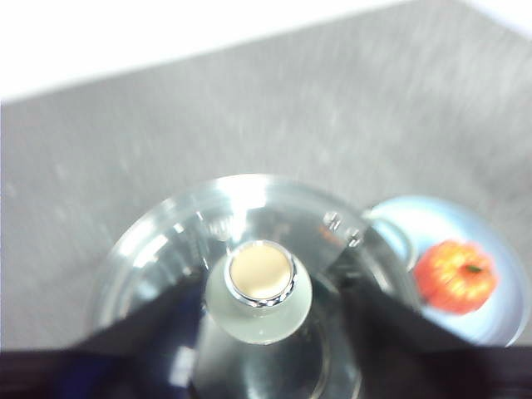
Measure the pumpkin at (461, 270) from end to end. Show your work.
True size ~ 8.6 cm
Opposite edges: (430, 304), (481, 249)
Size in pixels = sqrt((481 - 430)**2 + (304 - 249)**2) = 75 px
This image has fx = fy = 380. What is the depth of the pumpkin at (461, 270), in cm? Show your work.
Distance from the camera = focal length * true size / size in pixels = 380 * 8.6 / 75 = 43.6 cm
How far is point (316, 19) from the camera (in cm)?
82.1
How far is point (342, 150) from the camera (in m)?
0.597
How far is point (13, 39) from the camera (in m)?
0.553
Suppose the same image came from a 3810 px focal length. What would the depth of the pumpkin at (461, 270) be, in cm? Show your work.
Distance from the camera = focal length * true size / size in pixels = 3810 * 8.6 / 75 = 436.9 cm
